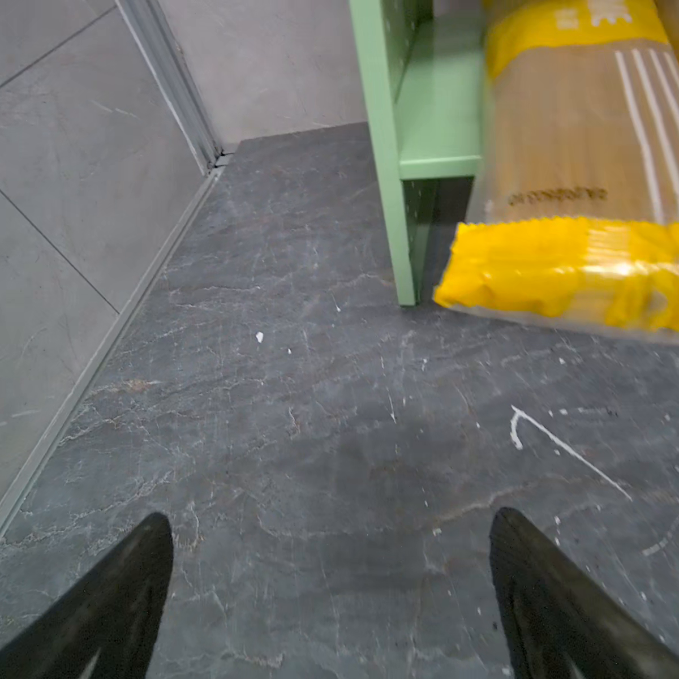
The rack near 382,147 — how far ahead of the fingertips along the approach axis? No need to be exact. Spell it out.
one hundred fifty-five millimetres
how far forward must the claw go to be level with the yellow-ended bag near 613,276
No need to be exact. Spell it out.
thirty-five millimetres
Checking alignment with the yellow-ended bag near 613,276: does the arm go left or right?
right
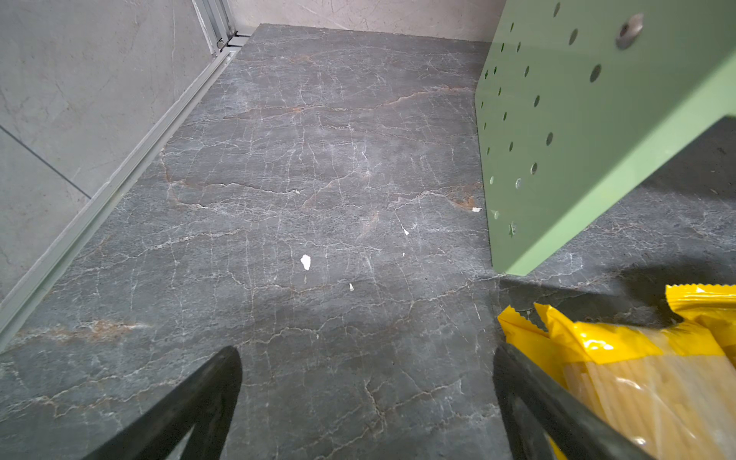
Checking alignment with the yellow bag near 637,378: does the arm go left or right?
right
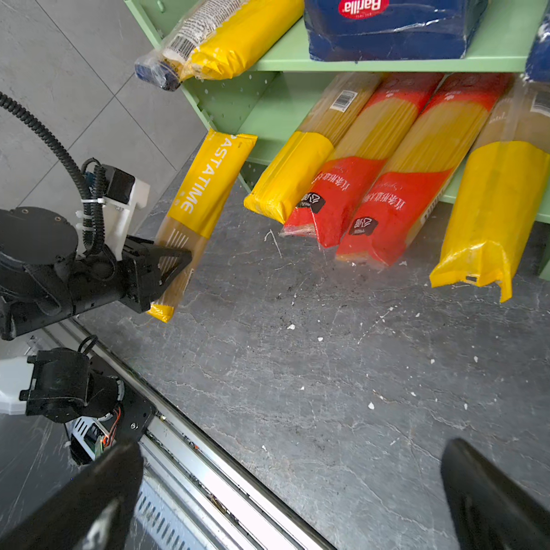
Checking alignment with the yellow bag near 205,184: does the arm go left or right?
left
